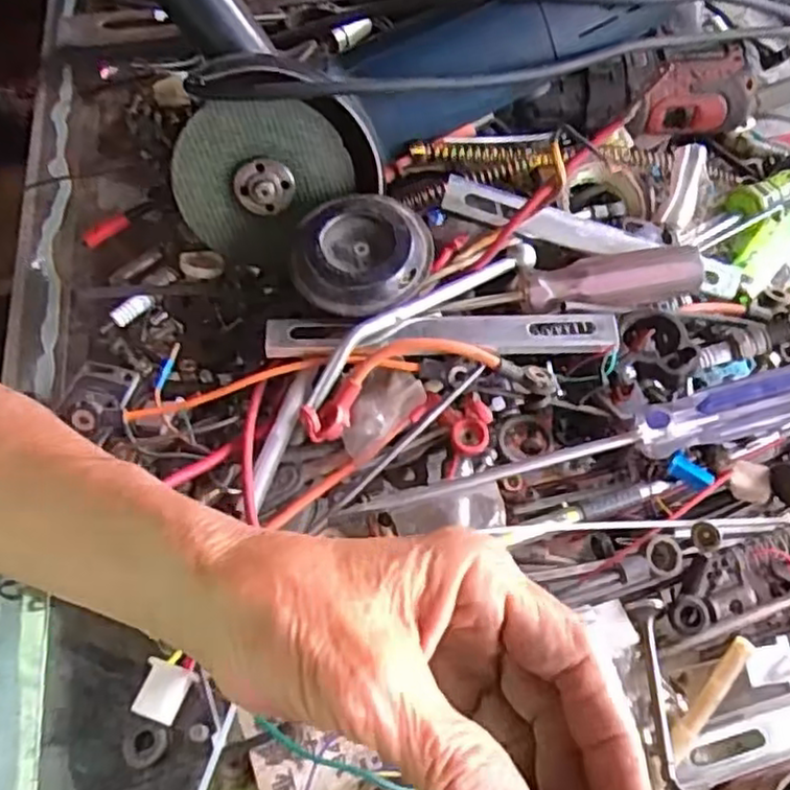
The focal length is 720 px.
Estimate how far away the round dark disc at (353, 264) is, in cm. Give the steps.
Edge pixels: (289, 255), (434, 255)
True size ~ 7.0 cm
Apparent size = 434 - 289 = 145 px
Distance from the camera = focal length * true size / apparent size = 720 * 7.0 / 145 = 34.8 cm
